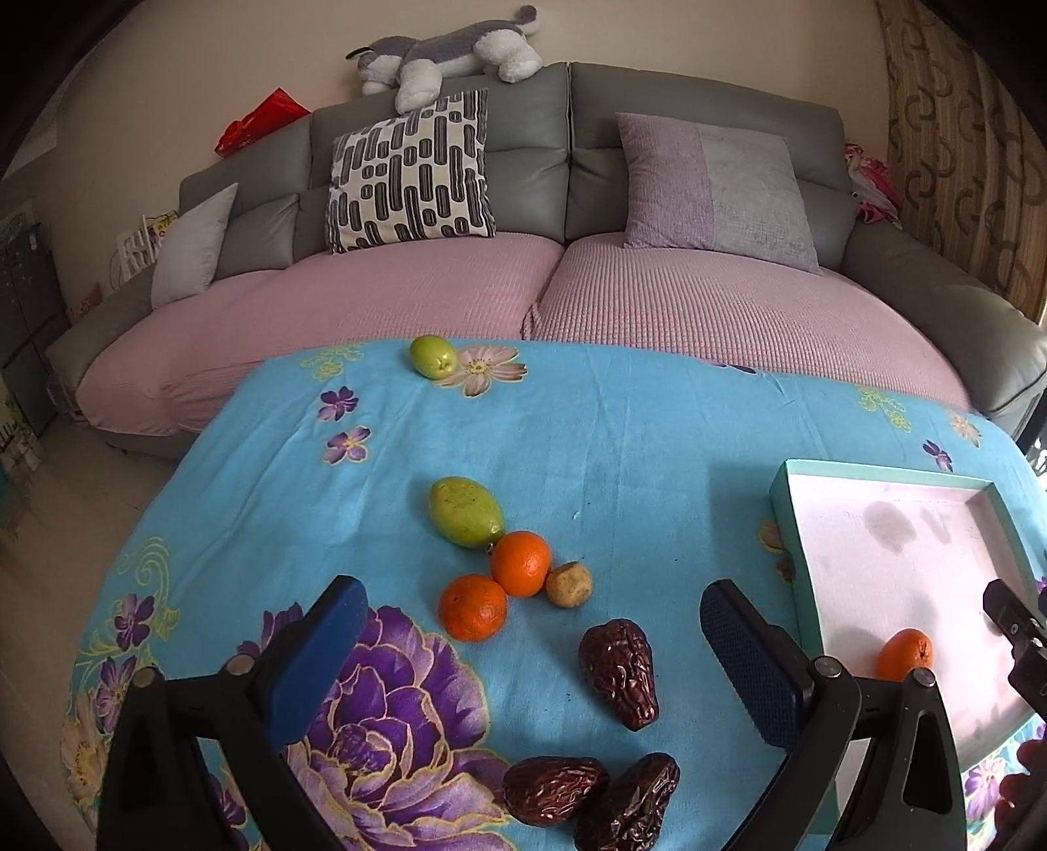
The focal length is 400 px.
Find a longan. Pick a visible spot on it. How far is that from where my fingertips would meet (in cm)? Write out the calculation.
Where the fingertips would meet: at (529, 566), depth ≈ 13.1 cm
Longan: at (569, 584), depth ≈ 19.7 cm
Ahead = object depth − fingertip depth = 19.7 − 13.1 = 6.6 cm
Right of the fingertips ≈ 2.0 cm
Down from the fingertips ≈ 2.7 cm
Distance = √(ahead² + right² + down²) = √(6.6² + 2.0² + 2.7²) = 7.4 cm
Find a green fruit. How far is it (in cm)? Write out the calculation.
Pixel: (466, 511)
Edges: (437, 530), (492, 494)
Span in pixels = √((492 − 437)² + (530 − 494)²) = 66 px
Actual span ≈ 3.8 cm
Distance from the camera = focal length × actual span ÷ span in pixels = 400 × 3.8 ÷ 66 = 23.0 cm
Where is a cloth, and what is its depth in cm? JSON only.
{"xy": [622, 446], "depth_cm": 28.7}
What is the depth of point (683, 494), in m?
0.254
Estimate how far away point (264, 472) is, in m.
0.277
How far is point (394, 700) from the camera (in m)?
0.167
